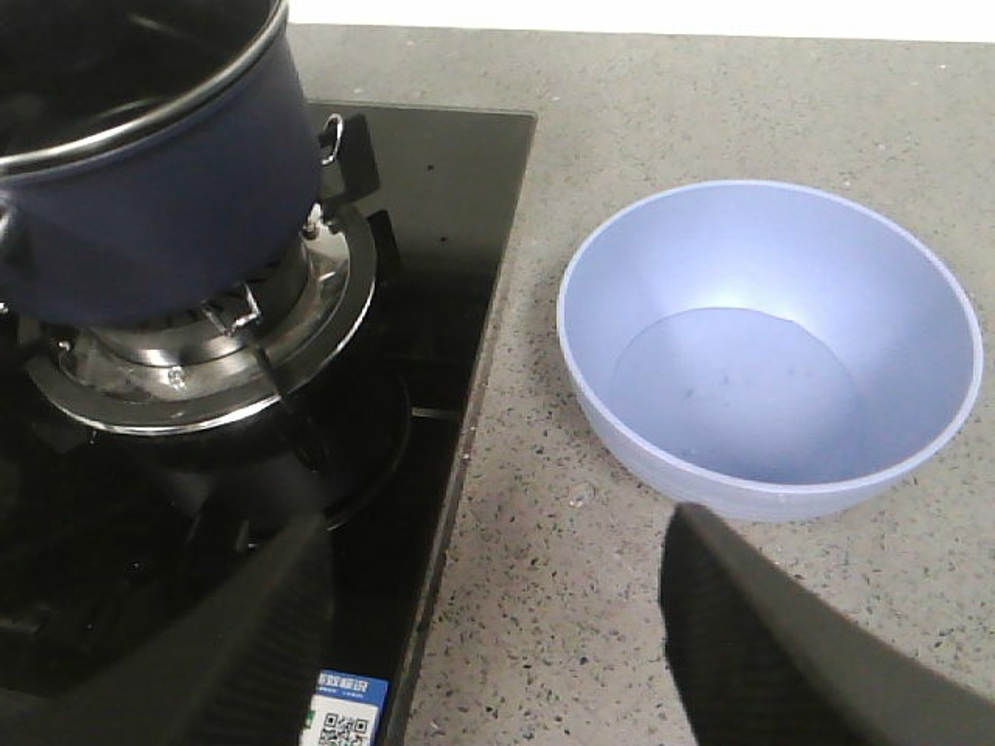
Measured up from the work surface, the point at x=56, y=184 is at 14 cm.
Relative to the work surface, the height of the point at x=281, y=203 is 9 cm.
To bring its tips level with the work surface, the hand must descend 18 cm.
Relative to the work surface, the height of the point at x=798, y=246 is 4 cm.
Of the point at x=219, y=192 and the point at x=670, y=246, the point at x=670, y=246 is lower.
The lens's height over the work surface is 29 cm.
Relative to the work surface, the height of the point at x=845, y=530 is 0 cm.
